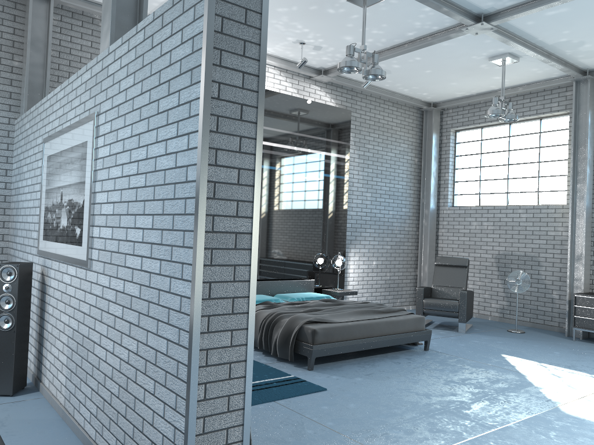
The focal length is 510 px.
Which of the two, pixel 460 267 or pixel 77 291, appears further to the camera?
pixel 460 267

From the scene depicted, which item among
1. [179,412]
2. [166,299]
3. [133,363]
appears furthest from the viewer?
[133,363]

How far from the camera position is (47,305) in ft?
13.6

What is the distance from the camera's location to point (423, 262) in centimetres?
996

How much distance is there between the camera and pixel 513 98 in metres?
8.89

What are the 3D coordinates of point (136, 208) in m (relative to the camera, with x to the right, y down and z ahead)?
(-0.86, -0.07, 2.74)

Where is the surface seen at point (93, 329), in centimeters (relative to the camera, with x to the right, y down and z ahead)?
(-127, 67, 321)

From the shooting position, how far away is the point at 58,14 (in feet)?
19.7

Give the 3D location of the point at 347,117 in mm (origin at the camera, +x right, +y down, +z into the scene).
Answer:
(844, -1762, 8657)

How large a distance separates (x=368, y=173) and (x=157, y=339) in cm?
717

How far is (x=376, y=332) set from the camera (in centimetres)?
579

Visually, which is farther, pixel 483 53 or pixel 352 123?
pixel 352 123

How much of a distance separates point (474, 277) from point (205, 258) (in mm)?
8032

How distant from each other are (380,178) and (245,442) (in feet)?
24.7

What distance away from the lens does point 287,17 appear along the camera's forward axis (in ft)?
20.5

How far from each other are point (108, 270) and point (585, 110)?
745cm

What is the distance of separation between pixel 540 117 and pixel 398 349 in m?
4.93

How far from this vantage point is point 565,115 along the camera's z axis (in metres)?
8.32

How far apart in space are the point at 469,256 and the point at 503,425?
5.82 meters

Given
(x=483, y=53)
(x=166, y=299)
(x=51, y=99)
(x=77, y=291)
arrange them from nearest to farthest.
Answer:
(x=166, y=299)
(x=77, y=291)
(x=51, y=99)
(x=483, y=53)

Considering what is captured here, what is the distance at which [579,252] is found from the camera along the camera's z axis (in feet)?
25.3

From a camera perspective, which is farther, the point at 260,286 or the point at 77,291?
the point at 260,286

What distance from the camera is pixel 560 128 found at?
27.6 feet
